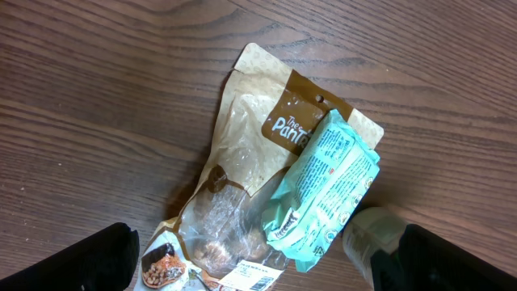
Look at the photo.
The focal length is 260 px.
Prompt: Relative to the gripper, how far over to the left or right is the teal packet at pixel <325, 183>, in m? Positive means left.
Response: -0.055

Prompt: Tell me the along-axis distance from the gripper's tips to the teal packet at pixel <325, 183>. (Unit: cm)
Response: 10.8

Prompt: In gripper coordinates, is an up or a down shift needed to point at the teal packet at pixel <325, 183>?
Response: down

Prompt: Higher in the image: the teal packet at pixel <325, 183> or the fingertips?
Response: the teal packet at pixel <325, 183>

